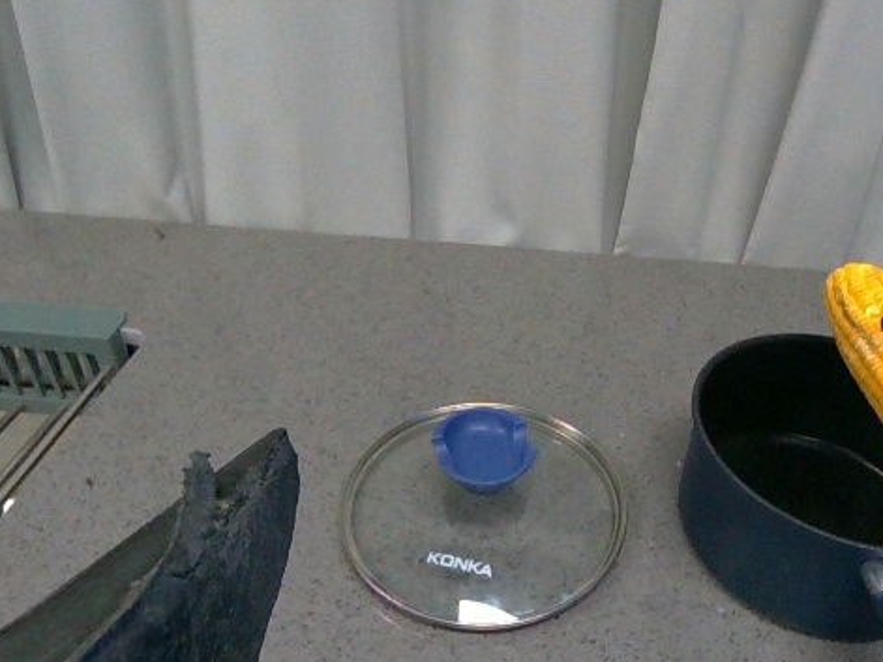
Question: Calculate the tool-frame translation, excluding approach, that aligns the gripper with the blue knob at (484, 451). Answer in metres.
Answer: left: 0.04 m, down: 0.22 m

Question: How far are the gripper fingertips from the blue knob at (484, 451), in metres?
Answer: roughly 0.34 m

